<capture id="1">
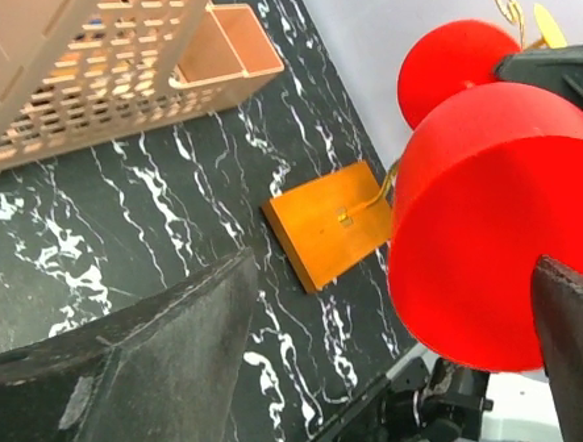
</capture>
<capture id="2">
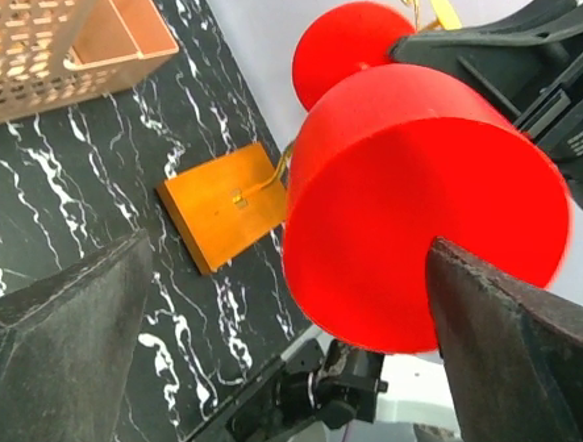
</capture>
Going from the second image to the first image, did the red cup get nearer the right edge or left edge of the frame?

right edge

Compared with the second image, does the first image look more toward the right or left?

left

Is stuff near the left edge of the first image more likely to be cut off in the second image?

yes

